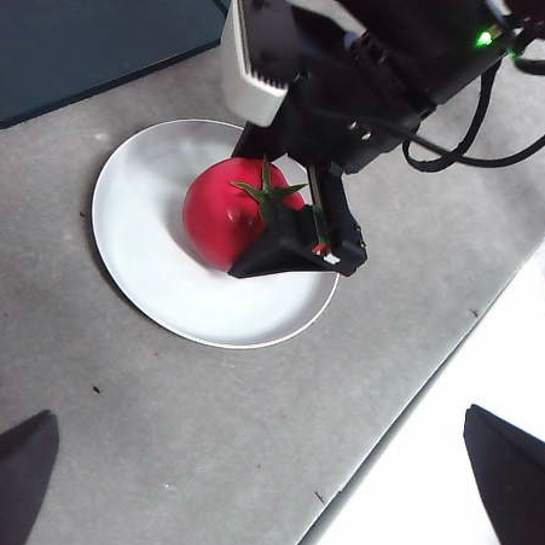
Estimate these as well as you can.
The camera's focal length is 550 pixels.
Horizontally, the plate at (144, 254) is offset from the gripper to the left.
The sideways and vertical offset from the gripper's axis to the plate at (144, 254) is 84mm to the left and 39mm down.
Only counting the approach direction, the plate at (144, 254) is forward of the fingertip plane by 261mm.
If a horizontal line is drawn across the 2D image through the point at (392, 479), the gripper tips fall above it.
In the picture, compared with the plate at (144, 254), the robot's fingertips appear lower.
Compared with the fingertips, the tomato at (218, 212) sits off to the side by 30mm to the left.
